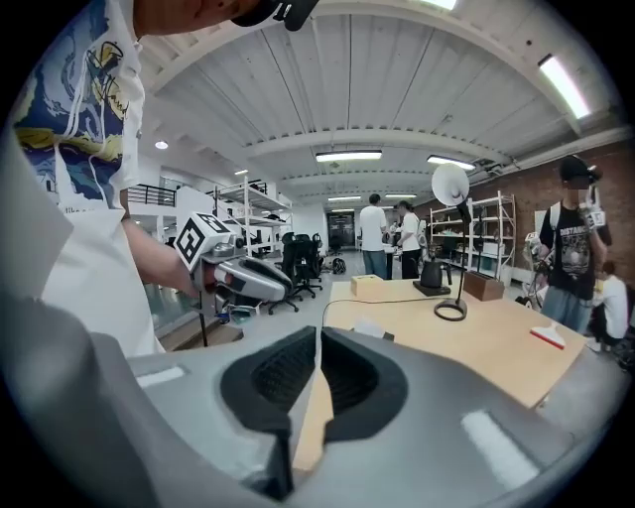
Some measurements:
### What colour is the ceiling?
The ceiling is white.

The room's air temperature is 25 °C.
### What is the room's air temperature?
The room's air temperature is 25 °C.

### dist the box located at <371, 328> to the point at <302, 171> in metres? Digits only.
4.21

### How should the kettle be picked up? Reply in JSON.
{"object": "kettle", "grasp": "by the handle", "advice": "Keep it upright and lift slowly, as it may hold hot liquid."}

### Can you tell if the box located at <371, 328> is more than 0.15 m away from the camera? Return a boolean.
True

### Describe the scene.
This is a fisheye view of a large workshop-like room with a curved white ceiling, shelving and office chairs. A light wooden table holds a dark kettle, a round-headed stand and a few other items. Several people are standing around the room, and a gripper is in the foreground.

